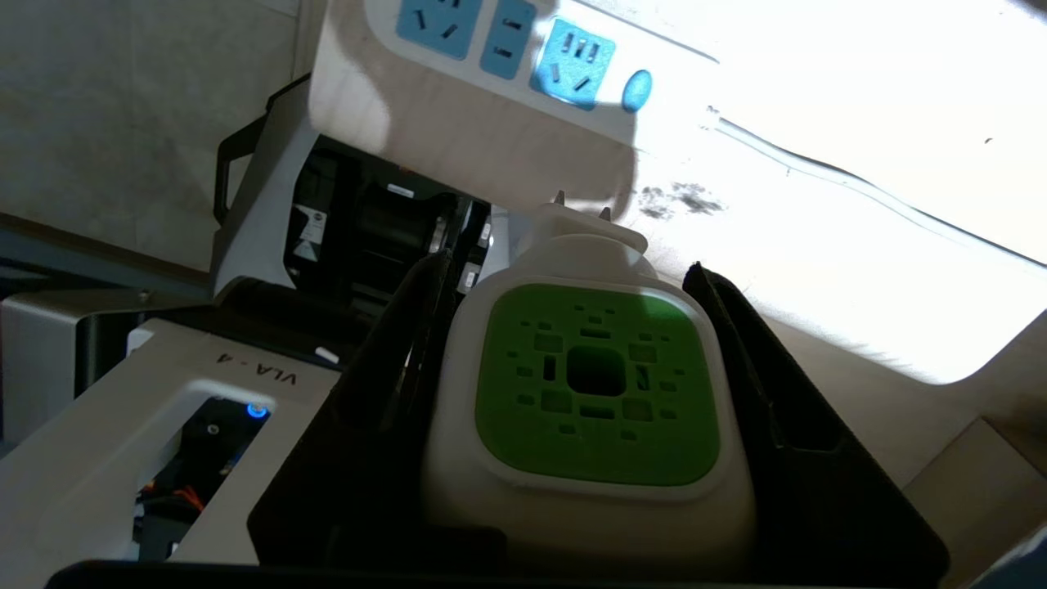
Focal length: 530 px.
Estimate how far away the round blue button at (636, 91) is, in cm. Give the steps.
True size ~ 2.3 cm
Edge pixels: (630, 112), (644, 70)
Size in pixels = sqrt((644 - 630)**2 + (112 - 70)**2) = 44 px
Distance = focal length * true size / size in pixels = 530 * 2.3 / 44 = 27.7 cm
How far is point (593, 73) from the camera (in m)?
0.28
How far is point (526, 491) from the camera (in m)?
0.07
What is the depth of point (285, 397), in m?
0.39
